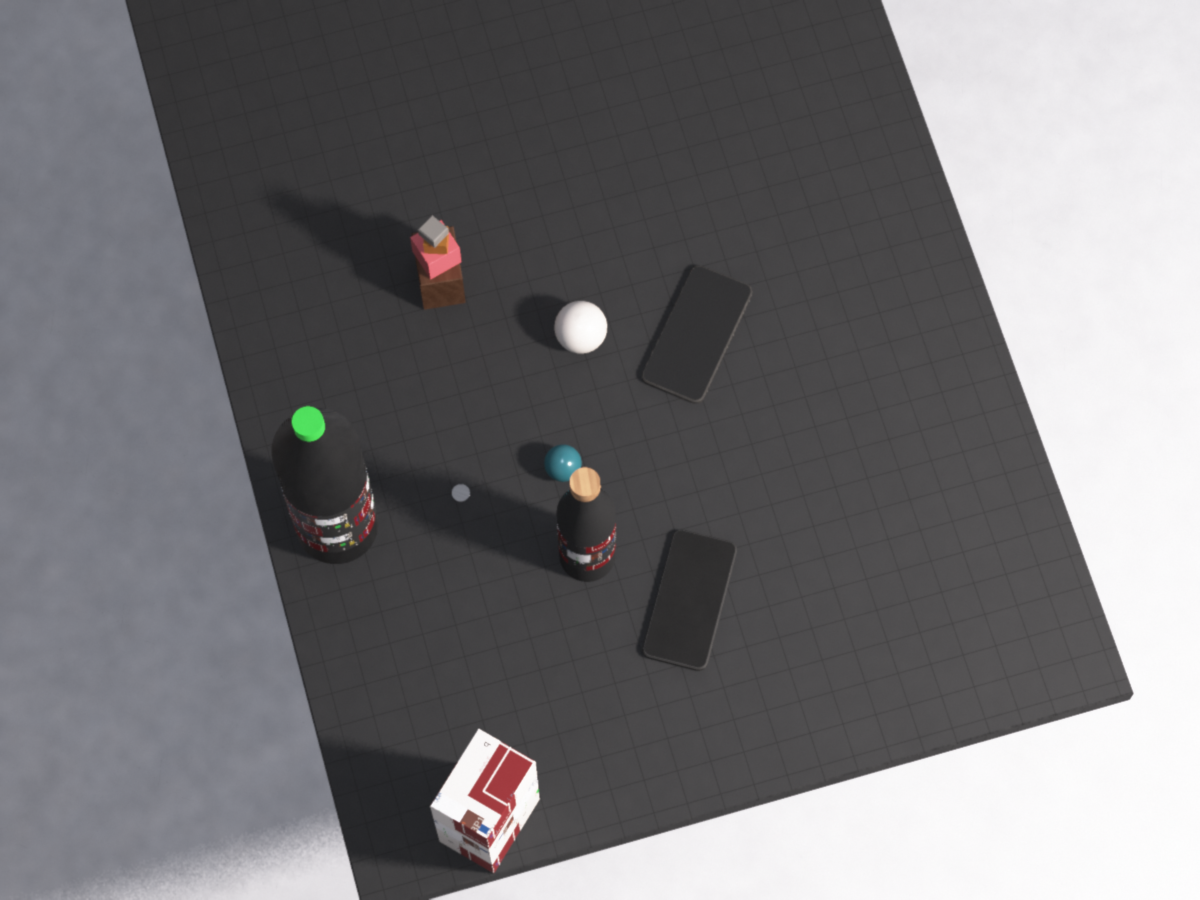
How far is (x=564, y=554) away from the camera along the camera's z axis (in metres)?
2.99

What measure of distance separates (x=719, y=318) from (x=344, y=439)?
1.675 feet

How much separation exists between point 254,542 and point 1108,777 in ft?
3.68

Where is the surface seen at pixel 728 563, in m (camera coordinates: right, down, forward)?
(0.136, 0.120, 3.041)

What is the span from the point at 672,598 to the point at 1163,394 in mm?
1014

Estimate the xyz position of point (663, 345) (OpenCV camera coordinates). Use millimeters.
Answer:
(69, -114, 3127)

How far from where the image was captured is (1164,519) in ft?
12.15

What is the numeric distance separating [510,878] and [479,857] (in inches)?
25.87

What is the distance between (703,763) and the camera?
2.97 meters

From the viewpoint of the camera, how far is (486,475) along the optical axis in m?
3.08

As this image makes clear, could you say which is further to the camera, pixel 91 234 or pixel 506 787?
pixel 91 234

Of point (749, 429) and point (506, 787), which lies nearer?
point (506, 787)

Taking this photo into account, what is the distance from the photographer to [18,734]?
361.2 centimetres

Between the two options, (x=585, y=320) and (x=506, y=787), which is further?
(x=585, y=320)

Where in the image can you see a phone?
(696,334)

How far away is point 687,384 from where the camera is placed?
3.11 metres

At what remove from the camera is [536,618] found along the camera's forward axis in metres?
3.03

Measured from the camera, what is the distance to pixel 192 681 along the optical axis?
3635 mm
